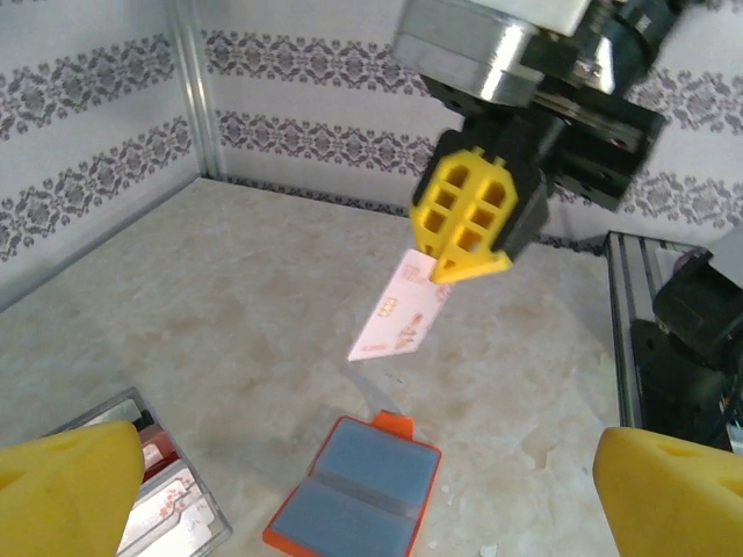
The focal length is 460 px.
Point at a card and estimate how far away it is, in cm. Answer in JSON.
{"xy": [406, 310], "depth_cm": 21.7}
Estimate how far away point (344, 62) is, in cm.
71.1
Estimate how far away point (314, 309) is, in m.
0.567
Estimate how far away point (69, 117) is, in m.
0.623
